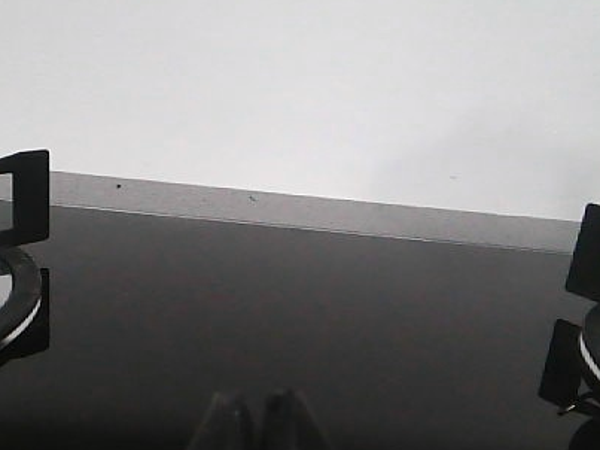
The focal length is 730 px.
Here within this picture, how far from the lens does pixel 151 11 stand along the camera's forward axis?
532mm

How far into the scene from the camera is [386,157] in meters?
0.580

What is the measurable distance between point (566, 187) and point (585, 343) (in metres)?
0.263

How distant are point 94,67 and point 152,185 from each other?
0.098 metres

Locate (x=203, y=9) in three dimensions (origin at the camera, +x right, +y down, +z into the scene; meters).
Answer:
(-0.070, -0.156, 0.534)

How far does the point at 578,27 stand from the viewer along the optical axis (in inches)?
21.66

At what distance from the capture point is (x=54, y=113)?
55.6 centimetres

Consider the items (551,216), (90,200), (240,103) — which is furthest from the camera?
(551,216)

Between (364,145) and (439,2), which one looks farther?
(364,145)

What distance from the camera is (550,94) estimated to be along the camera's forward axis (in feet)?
1.860

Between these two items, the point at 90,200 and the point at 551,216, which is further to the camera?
the point at 551,216

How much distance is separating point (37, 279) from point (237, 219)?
0.597ft

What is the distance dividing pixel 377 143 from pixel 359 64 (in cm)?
6.3

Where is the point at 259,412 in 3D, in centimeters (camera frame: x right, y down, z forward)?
(-0.6, 2.6, 10.2)

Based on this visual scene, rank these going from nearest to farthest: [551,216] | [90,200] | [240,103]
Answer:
[90,200], [240,103], [551,216]

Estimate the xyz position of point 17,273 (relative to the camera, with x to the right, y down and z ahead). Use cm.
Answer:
(-14.0, 2.4, 35.7)

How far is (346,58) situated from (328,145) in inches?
2.63

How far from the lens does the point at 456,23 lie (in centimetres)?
54.6

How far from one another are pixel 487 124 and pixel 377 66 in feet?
0.318

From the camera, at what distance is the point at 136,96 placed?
21.81 inches

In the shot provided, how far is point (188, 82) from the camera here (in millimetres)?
552

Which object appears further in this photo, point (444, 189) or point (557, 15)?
point (444, 189)

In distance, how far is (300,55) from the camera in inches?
21.62
